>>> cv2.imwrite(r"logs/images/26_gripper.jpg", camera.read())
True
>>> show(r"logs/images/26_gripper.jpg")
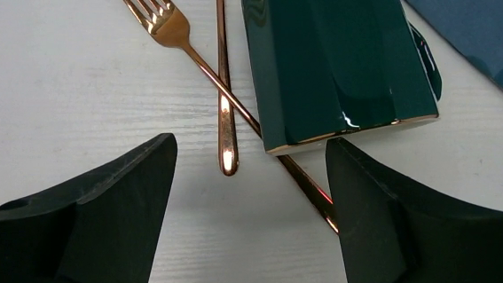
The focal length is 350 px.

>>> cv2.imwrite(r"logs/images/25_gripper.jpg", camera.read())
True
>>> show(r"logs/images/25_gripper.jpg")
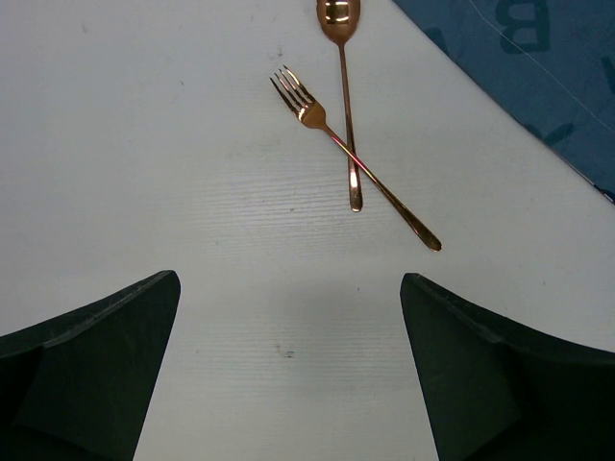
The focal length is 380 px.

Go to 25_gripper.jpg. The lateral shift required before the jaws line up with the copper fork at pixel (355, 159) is fifty-one millimetres right.
